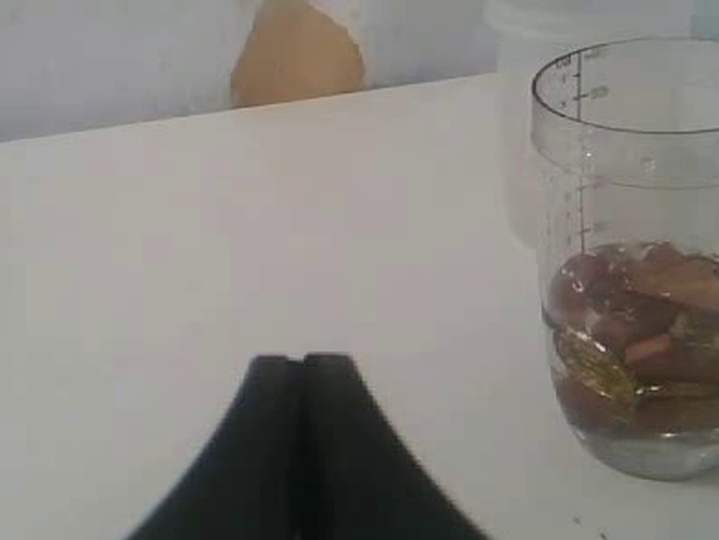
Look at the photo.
1. Work out whether the surface at (0,229) or the surface at (562,293) is the more distant one. Answer in a sentence.
Given the surface at (0,229) and the surface at (562,293), the farther one from the lens is the surface at (0,229).
2. Find the measuring cup. Give the pixel, then the depth in inches.
(668,251), 11.9 in
